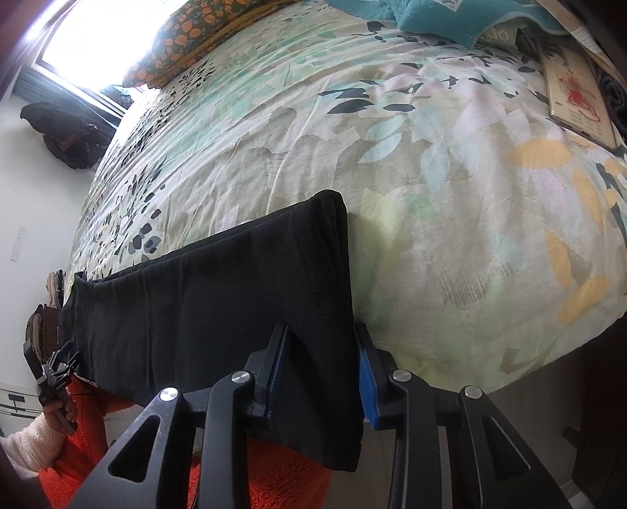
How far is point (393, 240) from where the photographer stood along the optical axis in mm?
117

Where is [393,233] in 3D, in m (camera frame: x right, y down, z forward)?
(0.039, -0.019, 0.118)

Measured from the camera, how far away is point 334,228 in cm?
11.7

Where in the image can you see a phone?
(576, 93)

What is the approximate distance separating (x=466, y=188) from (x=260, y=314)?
133 millimetres

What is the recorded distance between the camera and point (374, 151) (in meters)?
0.141

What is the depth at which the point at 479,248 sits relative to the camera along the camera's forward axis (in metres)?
0.096

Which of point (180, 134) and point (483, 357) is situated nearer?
point (483, 357)

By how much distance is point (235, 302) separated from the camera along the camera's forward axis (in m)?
0.142

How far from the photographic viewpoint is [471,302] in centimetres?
9.4

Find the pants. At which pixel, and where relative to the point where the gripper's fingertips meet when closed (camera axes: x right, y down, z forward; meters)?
(220,313), offset (-0.065, -0.008, 0.019)

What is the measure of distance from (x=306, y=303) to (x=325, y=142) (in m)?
0.121

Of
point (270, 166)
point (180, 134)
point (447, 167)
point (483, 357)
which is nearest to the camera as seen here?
point (483, 357)

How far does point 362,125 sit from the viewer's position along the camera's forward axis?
6.00 inches

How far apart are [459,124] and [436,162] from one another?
0.131 feet

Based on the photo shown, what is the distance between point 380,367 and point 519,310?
7.4cm

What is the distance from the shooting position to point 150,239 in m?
0.249

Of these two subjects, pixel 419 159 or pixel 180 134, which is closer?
pixel 419 159

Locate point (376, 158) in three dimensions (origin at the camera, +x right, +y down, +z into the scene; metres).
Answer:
(0.038, -0.070, 0.138)
